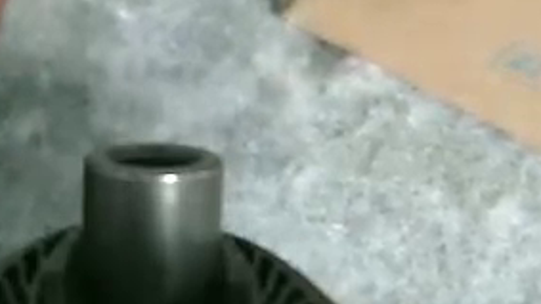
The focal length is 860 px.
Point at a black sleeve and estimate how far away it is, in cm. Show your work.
Pixel: (151, 245)
Edges: (67, 291), (222, 291)
Size in the image = 222 - 67 = 155 px
Actual size ~ 2.0 cm
Depth = focal length * actual size / size in the image = 860 * 2.0 / 155 = 11.1 cm
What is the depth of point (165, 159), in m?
0.121
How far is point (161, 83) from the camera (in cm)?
15.0
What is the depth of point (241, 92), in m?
0.152
